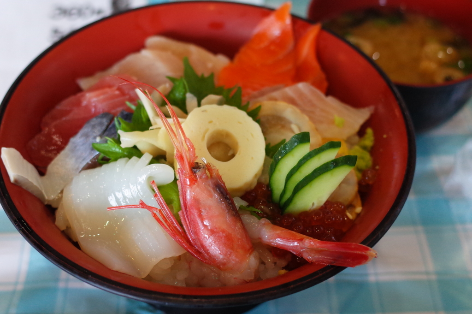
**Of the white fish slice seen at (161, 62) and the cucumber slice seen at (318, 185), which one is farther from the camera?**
the white fish slice

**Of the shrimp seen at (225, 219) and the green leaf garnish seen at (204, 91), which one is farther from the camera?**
the green leaf garnish

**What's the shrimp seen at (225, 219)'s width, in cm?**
2.2 centimetres

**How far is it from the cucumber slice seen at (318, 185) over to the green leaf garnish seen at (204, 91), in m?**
0.075 metres

